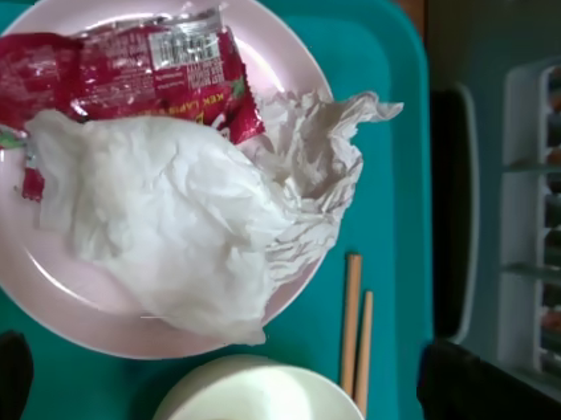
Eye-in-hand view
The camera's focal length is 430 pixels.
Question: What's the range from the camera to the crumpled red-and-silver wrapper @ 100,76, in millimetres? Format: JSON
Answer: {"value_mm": 185}

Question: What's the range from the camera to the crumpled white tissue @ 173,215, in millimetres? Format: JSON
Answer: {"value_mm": 184}

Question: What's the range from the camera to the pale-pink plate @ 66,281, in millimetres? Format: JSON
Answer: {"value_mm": 194}

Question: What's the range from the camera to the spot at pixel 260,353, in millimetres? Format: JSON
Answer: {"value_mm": 247}

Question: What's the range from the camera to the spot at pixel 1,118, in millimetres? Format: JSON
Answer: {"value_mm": 167}

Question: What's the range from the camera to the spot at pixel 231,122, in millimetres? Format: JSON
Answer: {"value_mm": 201}

